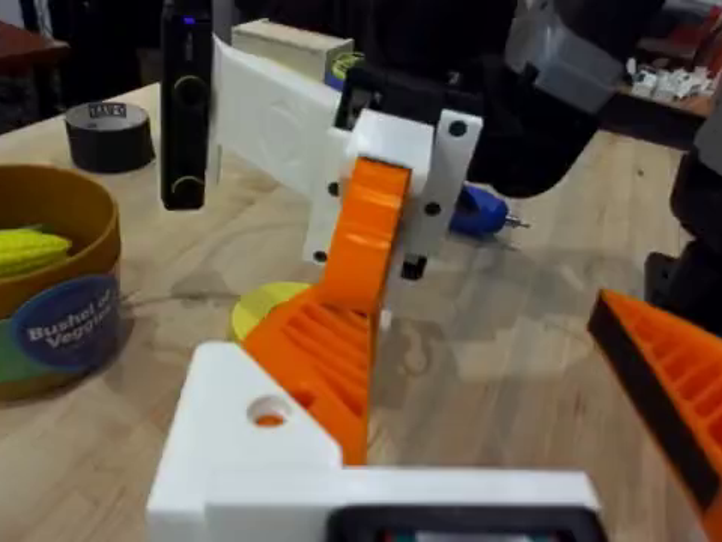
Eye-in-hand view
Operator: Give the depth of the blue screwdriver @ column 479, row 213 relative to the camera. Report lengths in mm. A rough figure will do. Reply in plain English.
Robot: About 546 mm from the camera.
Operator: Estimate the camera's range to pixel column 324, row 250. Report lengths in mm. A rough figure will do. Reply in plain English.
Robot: It's 275 mm away.
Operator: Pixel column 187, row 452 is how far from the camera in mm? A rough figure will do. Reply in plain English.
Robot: The depth is 119 mm.
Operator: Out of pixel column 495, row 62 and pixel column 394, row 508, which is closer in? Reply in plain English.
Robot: Pixel column 394, row 508 is closer to the camera.
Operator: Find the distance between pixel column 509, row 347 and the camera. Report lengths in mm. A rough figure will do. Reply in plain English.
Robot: 435 mm.
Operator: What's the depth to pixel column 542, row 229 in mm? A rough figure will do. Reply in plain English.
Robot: Depth: 602 mm.
